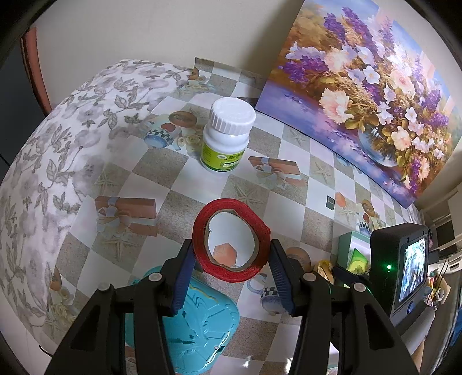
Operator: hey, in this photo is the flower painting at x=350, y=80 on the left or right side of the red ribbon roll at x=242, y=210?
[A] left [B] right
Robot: [B] right
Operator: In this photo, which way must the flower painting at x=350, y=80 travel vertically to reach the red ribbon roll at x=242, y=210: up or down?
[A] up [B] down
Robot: [B] down
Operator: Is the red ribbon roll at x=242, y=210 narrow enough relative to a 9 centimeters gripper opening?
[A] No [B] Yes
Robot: [B] Yes
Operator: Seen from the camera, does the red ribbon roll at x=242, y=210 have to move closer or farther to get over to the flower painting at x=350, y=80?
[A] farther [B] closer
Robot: [A] farther
